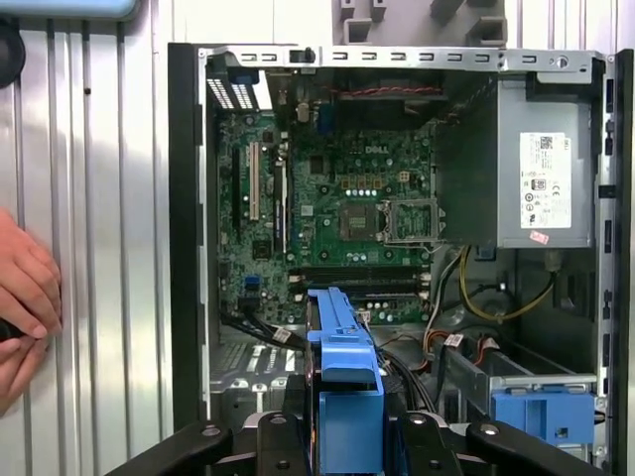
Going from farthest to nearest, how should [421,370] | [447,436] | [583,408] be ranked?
[421,370] → [583,408] → [447,436]

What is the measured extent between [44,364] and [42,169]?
0.232 meters

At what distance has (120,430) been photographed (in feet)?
1.535

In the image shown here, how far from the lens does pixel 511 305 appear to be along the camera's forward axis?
1.546 feet

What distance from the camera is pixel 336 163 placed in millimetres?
453

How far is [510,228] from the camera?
319 mm

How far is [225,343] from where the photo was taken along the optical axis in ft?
1.482

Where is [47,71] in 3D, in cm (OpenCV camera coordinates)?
(-31.5, -20.0, 45.7)

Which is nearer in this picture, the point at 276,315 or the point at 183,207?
the point at 183,207

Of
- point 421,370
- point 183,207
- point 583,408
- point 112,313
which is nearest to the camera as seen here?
point 183,207

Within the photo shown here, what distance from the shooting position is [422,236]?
0.453 metres

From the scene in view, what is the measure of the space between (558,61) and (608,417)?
289 mm

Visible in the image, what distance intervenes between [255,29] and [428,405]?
18.02 inches

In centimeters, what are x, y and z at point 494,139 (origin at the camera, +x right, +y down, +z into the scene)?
(14.8, -8.5, 32.2)

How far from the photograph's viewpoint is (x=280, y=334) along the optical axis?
385 mm

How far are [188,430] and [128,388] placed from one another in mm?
429

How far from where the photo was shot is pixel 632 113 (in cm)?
30.4

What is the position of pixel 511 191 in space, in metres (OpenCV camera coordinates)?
(0.160, -0.041, 0.318)

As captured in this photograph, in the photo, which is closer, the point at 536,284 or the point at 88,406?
the point at 536,284

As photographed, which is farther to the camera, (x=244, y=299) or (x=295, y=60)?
(x=244, y=299)

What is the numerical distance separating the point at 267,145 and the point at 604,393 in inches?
15.57

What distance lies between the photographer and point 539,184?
31.9 centimetres

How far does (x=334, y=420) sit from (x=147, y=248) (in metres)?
0.399
